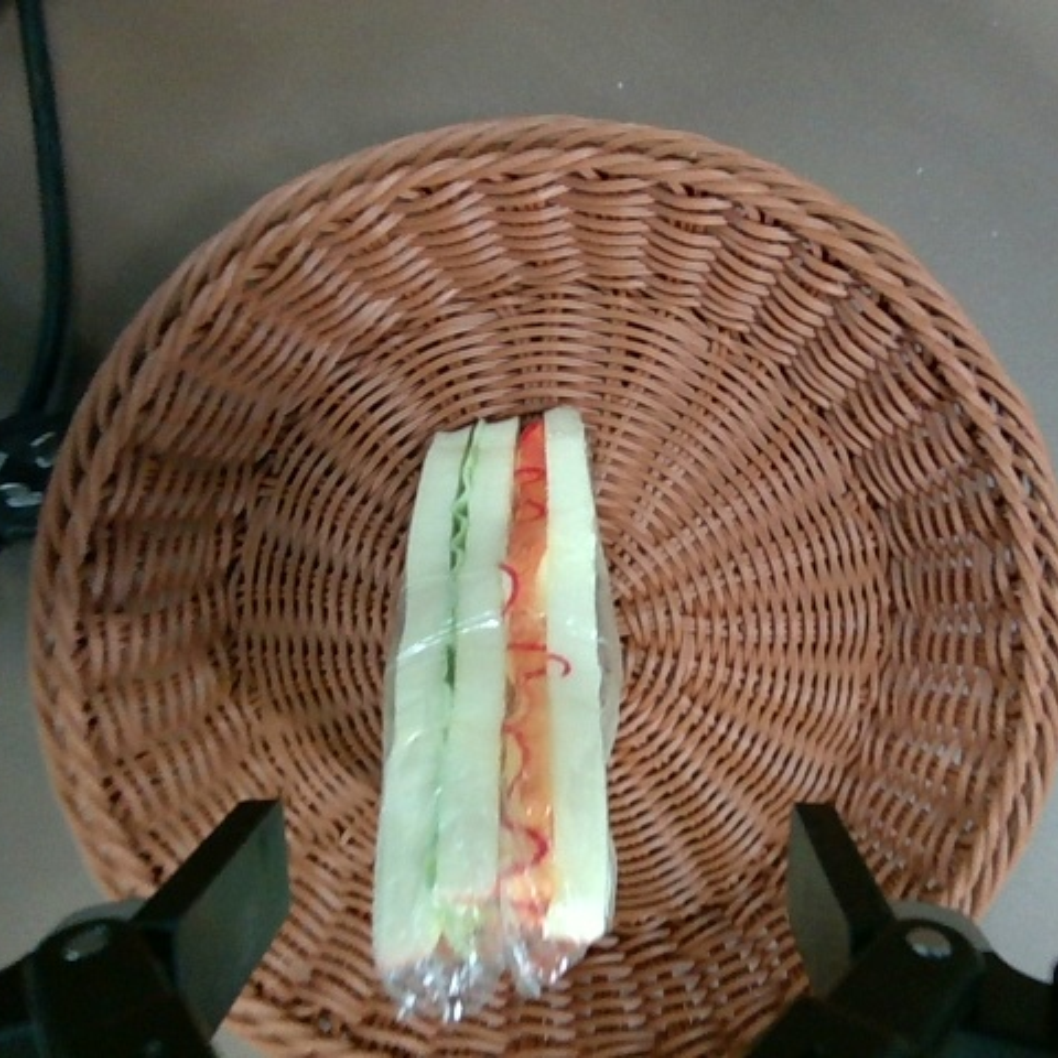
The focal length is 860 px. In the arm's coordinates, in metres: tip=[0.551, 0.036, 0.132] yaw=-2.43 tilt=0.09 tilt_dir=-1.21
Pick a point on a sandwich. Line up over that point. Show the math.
Sandwich: pixel (497, 706)
Spot straight below the gripper: (548, 774)
Gap right in the image ~ -0.012 m
Gap up in the image ~ 0.013 m
Image right, in the arm's axes = (cos(yaw), sin(yaw)) = (cos(-2.43), sin(-2.43)) = (-0.757, -0.653)
Image up, in the arm's axes = (-sin(yaw), cos(yaw)) = (0.653, -0.757)
Move = gap right * image right + gap up * image up = -0.012 * (-0.757, -0.653) + 0.013 * (0.653, -0.757) = (0.018, -0.002) m
Goal = tip + move = (0.551, 0.036) + (0.018, -0.002) = (0.569, 0.034) m
Distance to move = sqrt(0.018**2 + (-0.002)**2) = 0.018 m
Lined up before the move (within 0.02 m)? 0.018 < 0.02, so yes
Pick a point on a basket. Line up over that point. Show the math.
Basket: pixel (867, 441)
Spot straight below the gripper: (548, 774)
Gap right in the image ~ 0.100 m
Gap up in the image ~ 0.073 m
Image right, in the arm's axes = (cos(yaw), sin(yaw)) = (cos(-2.43), sin(-2.43)) = (-0.757, -0.653)
Image up, in the arm's axes = (-sin(yaw), cos(yaw)) = (0.653, -0.757)
Move = gap right * image right + gap up * image up = 0.100 * (-0.757, -0.653) + 0.073 * (0.653, -0.757) = (-0.028, -0.121) m
Goal = tip + move = (0.551, 0.036) + (-0.028, -0.121) = (0.523, -0.085) m
Distance to move = sqrt((-0.028)**2 + (-0.121)**2) = 0.124 m
Lined up before the move (within 0.02 m)? 0.124 >= 0.02, so no
